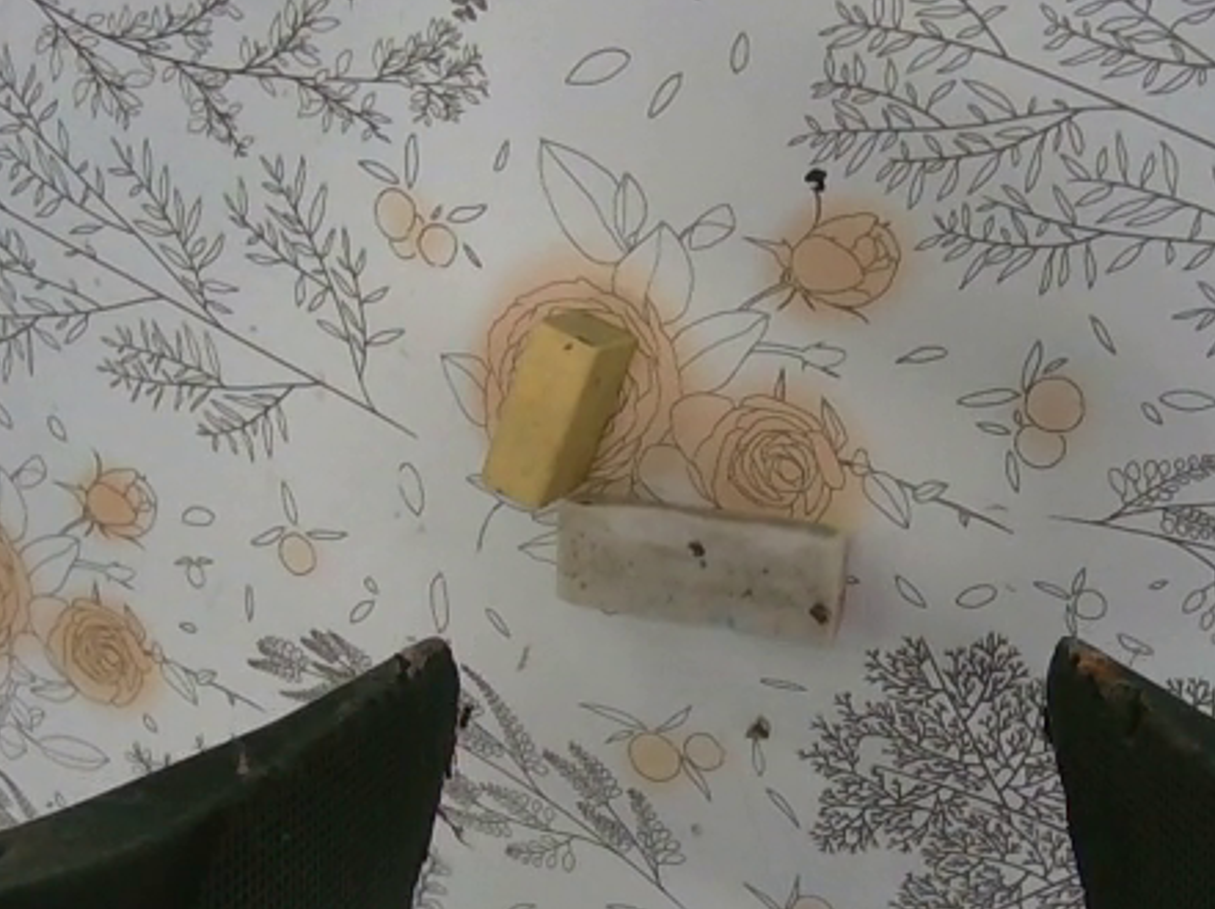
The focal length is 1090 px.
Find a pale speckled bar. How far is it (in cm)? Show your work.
Pixel: (698, 568)
Endpoints: (560, 552), (842, 587)
Span in pixels = sqrt((842 - 560)**2 + (587 - 552)**2) = 284 px
Actual span ~ 5.4 cm
Distance from the camera = focal length * actual span / span in pixels = 1090 * 5.4 / 284 = 20.7 cm
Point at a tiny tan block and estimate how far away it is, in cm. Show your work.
Pixel: (577, 353)
Endpoints: (521, 505), (592, 317)
Span in pixels = sqrt((592 - 521)**2 + (505 - 317)**2) = 201 px
Actual span ~ 3.6 cm
Distance from the camera = focal length * actual span / span in pixels = 1090 * 3.6 / 201 = 19.5 cm
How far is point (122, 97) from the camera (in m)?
0.217
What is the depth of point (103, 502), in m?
0.244
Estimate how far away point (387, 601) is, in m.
0.232
